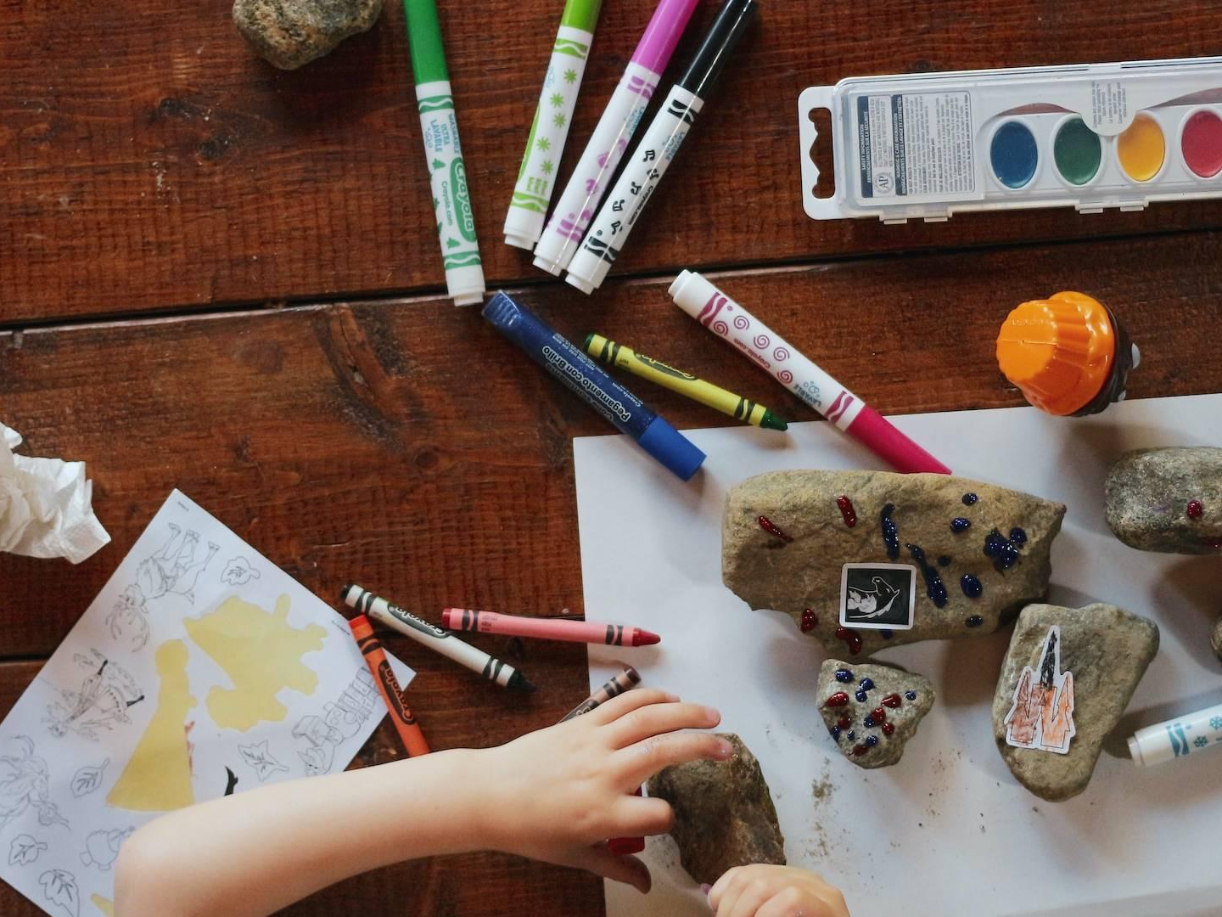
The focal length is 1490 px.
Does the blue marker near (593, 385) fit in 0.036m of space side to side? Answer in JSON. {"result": true}
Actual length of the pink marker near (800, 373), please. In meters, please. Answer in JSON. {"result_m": 0.143}
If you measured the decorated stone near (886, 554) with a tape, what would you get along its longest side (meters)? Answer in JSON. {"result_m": 0.136}
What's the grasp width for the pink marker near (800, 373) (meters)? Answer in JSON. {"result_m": 0.016}
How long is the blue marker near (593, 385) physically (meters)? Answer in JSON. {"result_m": 0.116}
